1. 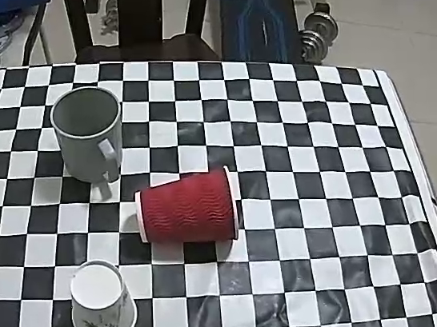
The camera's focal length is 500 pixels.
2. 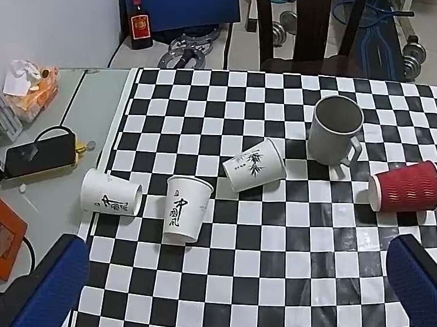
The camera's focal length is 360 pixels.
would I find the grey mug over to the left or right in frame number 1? left
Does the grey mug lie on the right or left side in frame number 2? right
